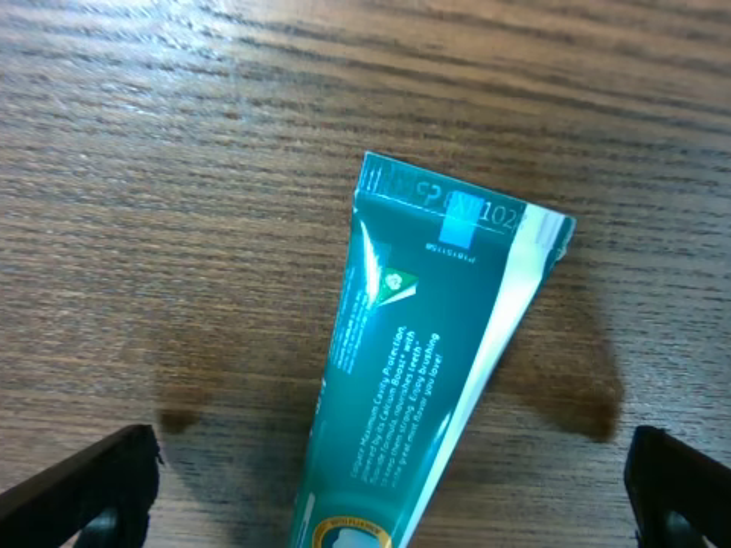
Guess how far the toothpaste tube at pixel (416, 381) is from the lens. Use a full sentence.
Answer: The toothpaste tube at pixel (416, 381) sits 79 mm from the camera.
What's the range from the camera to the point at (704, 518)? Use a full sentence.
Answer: The point at (704, 518) sits 69 mm from the camera.
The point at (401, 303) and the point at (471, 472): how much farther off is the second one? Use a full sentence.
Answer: From the viewpoint, the point at (471, 472) is farther than the point at (401, 303) by approximately 26 mm.
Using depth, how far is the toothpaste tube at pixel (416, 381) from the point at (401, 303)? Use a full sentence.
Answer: Taking depth into account, the toothpaste tube at pixel (416, 381) and the point at (401, 303) are 13 mm apart.
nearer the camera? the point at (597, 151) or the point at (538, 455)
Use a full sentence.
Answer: Between the point at (597, 151) and the point at (538, 455), the one more in the foreground is the point at (597, 151).
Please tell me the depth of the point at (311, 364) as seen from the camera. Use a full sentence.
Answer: In this image, the depth of the point at (311, 364) is roughly 93 mm.
